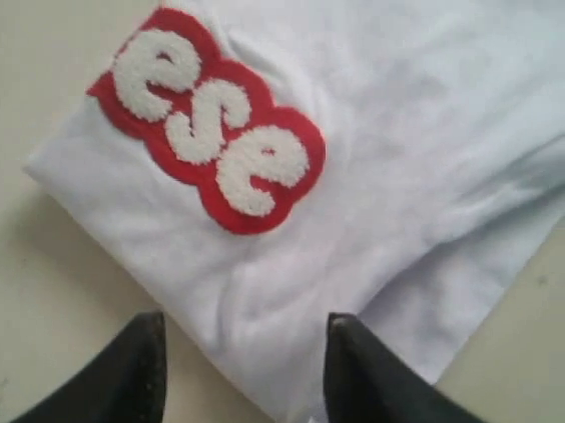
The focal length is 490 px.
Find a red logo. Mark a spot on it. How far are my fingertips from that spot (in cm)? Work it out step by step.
Where the fingertips would meet: at (249, 348), depth ≈ 12.0 cm
Red logo: at (205, 115), depth ≈ 27.3 cm
Ahead = object depth - fingertip depth = 27.3 - 12.0 = 15.3 cm
Right of the fingertips ≈ -2.2 cm
Down from the fingertips ≈ -8.9 cm
Total distance = sqrt(ahead^2 + right^2 + down^2) = sqrt(15.3^2 + (-2.2)^2 + (-8.9)^2) = 17.8 cm
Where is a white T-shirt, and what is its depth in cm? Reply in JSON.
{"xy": [286, 164], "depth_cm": 26.7}
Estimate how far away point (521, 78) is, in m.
0.268
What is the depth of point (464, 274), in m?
0.256
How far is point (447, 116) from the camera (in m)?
0.270
